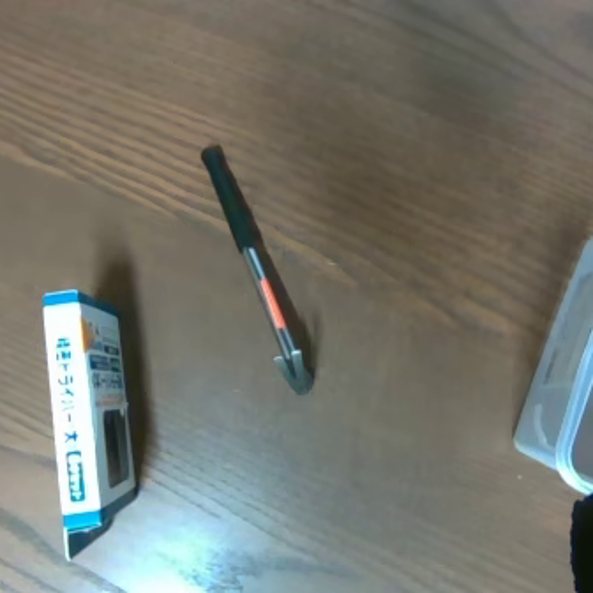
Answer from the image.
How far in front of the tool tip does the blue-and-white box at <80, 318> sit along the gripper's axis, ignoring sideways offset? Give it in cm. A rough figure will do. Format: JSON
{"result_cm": 22}
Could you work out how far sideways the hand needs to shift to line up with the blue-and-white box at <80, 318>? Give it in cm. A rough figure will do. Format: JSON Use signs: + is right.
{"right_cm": -12}
